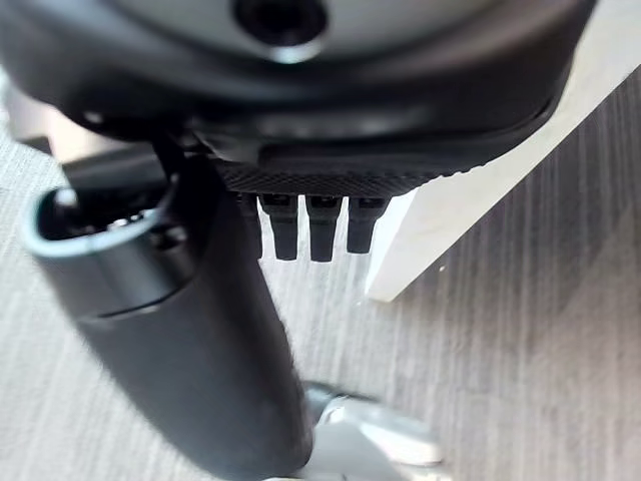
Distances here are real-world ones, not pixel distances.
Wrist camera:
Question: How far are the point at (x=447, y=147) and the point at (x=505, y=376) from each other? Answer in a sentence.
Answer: A string stretched from the point at (x=447, y=147) to the point at (x=505, y=376) would measure 70.5 cm.

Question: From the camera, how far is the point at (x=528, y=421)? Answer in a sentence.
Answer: The distance from the camera to the point at (x=528, y=421) comes out to 59.1 cm.

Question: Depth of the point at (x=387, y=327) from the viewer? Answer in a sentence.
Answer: The distance from the camera to the point at (x=387, y=327) comes out to 64.2 cm.

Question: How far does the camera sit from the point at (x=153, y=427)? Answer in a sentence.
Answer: The distance from the camera to the point at (x=153, y=427) is 7.0 cm.

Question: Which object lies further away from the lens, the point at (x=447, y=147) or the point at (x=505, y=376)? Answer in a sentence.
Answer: As for the point at (x=447, y=147) and the point at (x=505, y=376), the farther away is the point at (x=505, y=376).

